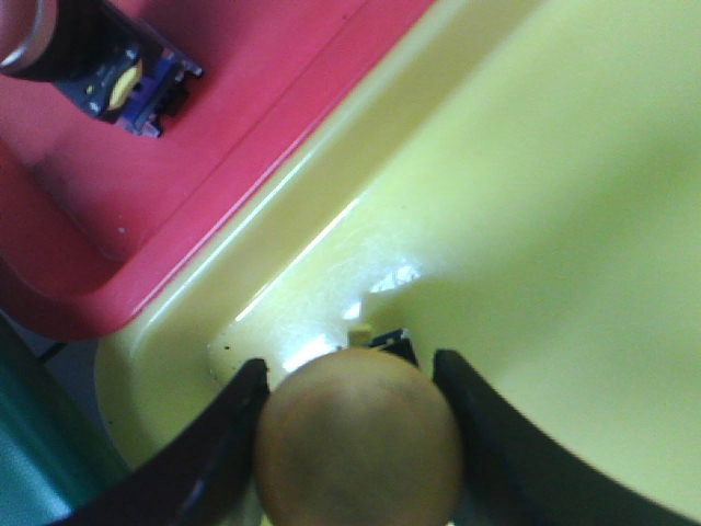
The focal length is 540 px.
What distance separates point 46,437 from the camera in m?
0.135

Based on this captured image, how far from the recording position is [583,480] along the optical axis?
6.9 cm

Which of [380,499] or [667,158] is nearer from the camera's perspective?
[380,499]

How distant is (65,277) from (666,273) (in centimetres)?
18.8

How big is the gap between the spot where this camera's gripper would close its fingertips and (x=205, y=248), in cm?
7.1

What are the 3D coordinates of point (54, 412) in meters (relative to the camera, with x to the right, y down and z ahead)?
(-0.075, 0.042, 0.139)

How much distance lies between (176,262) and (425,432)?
100 millimetres

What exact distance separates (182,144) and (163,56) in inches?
1.36

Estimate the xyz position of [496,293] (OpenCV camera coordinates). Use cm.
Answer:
(4.8, 1.4, 17.2)

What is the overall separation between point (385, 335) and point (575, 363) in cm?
5.9

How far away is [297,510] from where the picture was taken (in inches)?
3.41

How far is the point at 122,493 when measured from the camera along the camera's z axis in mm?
70

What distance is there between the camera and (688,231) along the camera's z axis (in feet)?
0.522

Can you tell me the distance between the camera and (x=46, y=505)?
0.130m

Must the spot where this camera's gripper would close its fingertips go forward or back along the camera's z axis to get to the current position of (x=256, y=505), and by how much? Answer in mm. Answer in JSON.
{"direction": "back", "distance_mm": 18}

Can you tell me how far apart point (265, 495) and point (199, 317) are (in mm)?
94

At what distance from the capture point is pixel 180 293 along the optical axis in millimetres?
163

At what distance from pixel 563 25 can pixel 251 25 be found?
101 millimetres

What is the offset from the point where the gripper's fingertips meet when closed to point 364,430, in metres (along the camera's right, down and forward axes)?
(0.000, -0.003, -0.028)

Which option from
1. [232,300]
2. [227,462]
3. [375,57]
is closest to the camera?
[227,462]

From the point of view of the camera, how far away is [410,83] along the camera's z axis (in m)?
0.156

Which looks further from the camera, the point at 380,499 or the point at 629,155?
the point at 629,155

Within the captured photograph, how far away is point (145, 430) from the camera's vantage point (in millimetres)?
163

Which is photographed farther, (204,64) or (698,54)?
(204,64)

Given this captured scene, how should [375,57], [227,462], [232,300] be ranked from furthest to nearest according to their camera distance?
[232,300], [375,57], [227,462]

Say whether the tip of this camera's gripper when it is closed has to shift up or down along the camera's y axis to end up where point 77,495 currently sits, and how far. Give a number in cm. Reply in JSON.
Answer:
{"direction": "down", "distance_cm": 2.8}

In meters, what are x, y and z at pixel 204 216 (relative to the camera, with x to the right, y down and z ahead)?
(-0.042, -0.010, 0.160)
